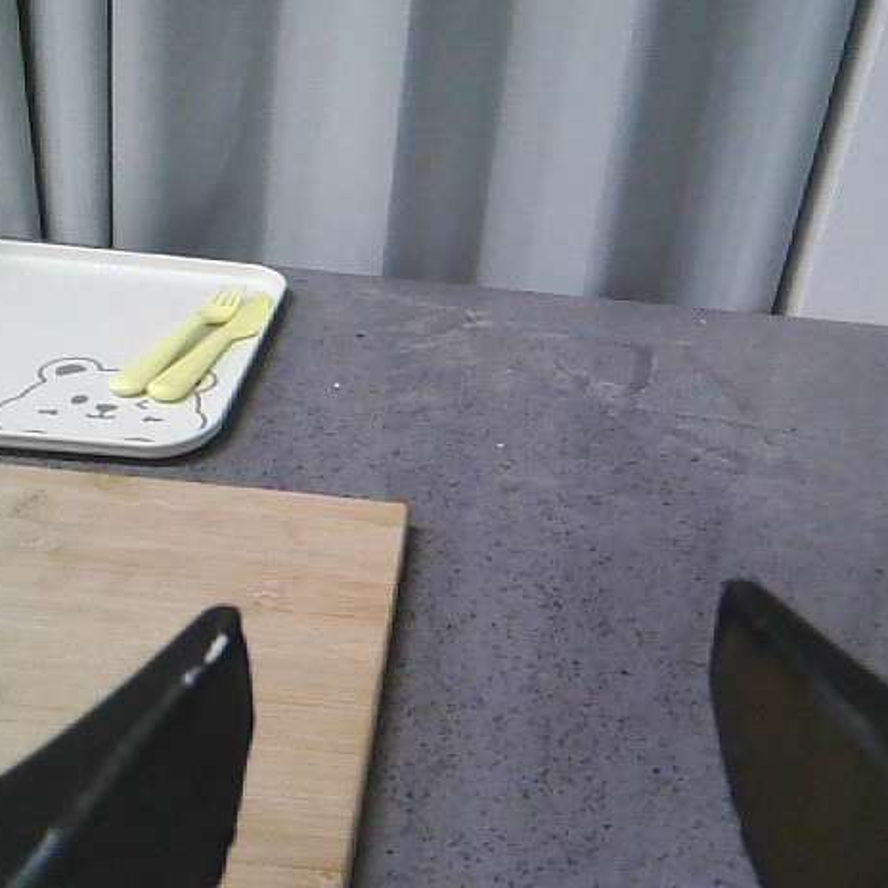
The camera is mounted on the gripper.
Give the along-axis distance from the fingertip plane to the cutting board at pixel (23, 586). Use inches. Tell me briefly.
Still 9.4 in.
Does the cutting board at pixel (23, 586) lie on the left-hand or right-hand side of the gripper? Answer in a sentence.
Pretty sure it's left.
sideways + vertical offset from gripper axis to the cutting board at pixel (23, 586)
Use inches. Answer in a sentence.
Move the gripper 7.4 in left and 5.3 in down.
